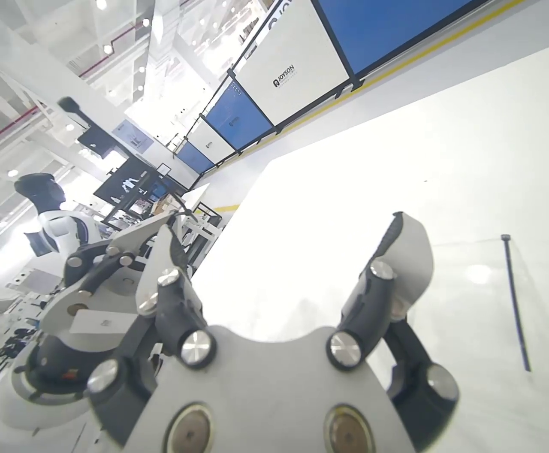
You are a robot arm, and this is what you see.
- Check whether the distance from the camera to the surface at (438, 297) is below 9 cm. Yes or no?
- No
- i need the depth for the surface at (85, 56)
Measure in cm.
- 375 cm
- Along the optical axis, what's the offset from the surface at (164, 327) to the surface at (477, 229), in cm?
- 14 cm
